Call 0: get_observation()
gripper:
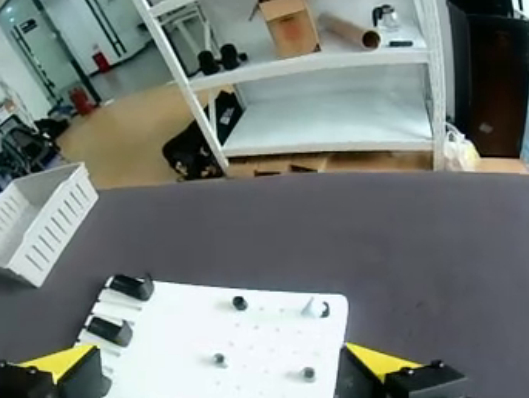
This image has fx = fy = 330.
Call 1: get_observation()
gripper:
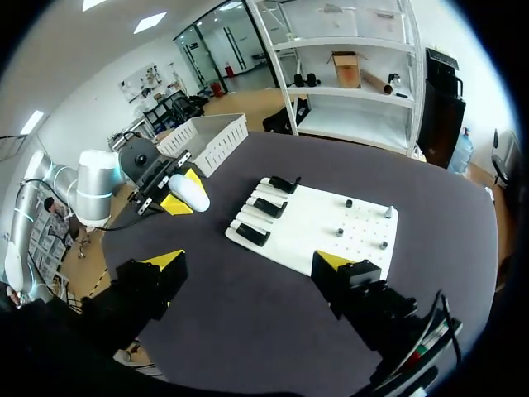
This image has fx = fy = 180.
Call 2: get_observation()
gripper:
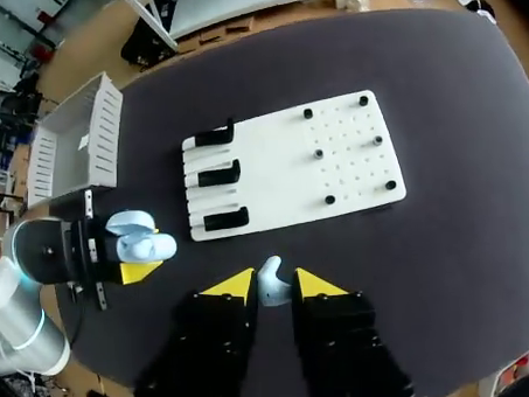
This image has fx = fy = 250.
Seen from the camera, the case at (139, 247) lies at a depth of 0.17 m.
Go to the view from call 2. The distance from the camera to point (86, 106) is 0.45 m.
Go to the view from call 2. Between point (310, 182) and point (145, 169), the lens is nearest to point (310, 182).
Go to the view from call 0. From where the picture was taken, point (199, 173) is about 1.83 m away.
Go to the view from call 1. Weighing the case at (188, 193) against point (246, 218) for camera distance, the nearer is the case at (188, 193).
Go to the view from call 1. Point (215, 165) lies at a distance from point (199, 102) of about 4.00 m.
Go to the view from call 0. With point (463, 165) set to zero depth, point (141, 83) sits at 2.57 m.
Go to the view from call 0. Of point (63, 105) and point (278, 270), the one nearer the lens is point (278, 270).
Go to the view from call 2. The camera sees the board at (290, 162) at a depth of 0.32 m.
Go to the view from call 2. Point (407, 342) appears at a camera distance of 0.25 m.
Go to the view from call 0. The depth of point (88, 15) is 3.10 m.
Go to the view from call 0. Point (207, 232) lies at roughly 0.41 m from the camera.
